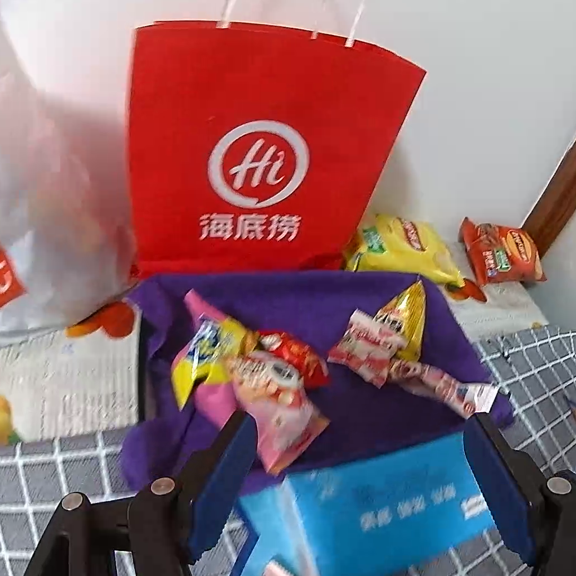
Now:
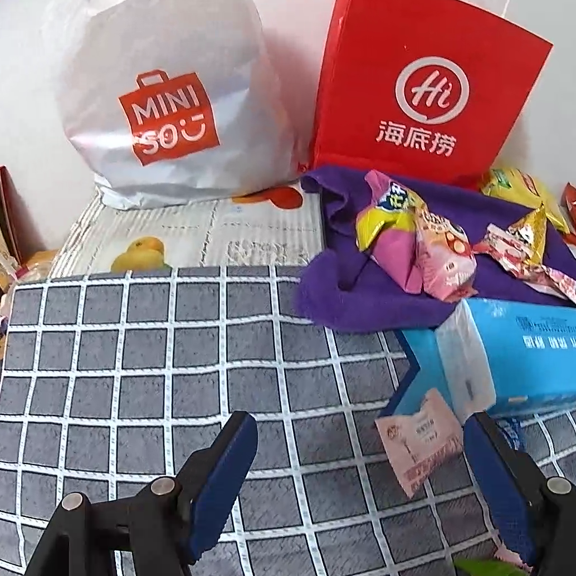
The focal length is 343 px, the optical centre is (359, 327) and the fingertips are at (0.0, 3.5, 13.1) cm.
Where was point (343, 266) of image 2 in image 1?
[167, 425]
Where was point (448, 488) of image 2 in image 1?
out of view
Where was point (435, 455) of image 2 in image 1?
out of view
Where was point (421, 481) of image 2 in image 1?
out of view
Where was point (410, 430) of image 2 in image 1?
out of view
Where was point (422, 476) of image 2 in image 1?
out of view
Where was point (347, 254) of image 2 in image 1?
[170, 411]
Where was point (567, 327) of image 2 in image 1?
[428, 477]
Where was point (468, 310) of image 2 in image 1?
[292, 494]
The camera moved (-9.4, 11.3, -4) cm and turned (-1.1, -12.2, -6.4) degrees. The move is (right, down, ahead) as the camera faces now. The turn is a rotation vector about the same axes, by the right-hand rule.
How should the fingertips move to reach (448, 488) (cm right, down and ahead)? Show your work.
Match in image 1: out of view, so can't triangulate
Depth by eye ≈ 21.5 cm
Right of the camera ≈ 6.2 cm
Down from the camera ≈ 11.3 cm
From the fingertips = (right, down, depth) − fingertips = (6.2, 11.3, 21.5) − (0.0, 3.5, 13.1) = (6.2, 7.8, 8.4) cm
Between the fingers? no
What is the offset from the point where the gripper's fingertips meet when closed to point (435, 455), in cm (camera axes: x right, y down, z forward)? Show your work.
Match in image 1: out of view, so can't triangulate
Depth by eye ≈ 21.1 cm
Right of the camera ≈ 5.0 cm
Down from the camera ≈ 8.4 cm
From the fingertips = (right, down, depth) − fingertips = (5.0, 8.4, 21.1) − (0.0, 3.5, 13.1) = (5.0, 4.9, 8.0) cm
Between the fingers? no
